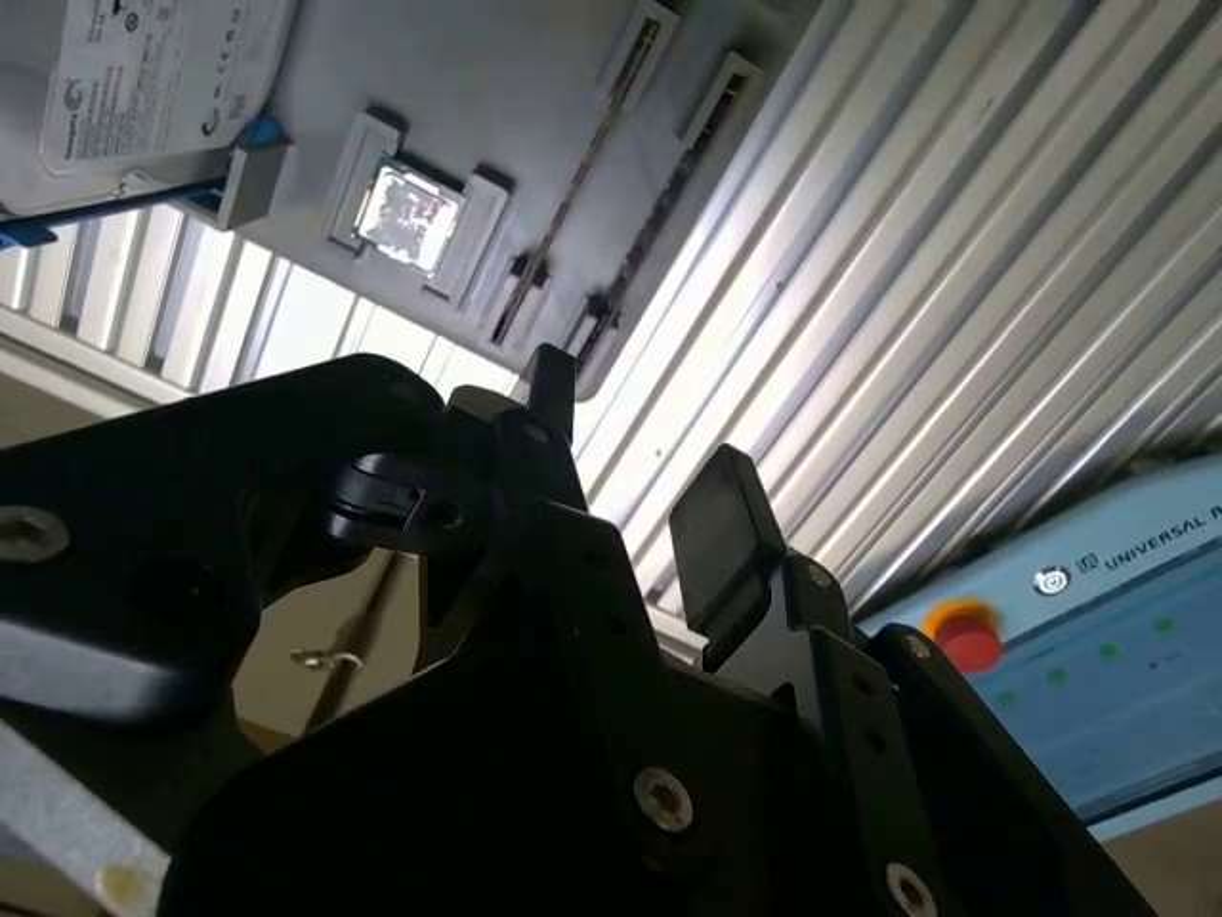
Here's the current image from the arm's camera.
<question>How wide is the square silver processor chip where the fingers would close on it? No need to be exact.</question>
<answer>0.04 m</answer>
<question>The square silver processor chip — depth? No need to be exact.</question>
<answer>0.31 m</answer>
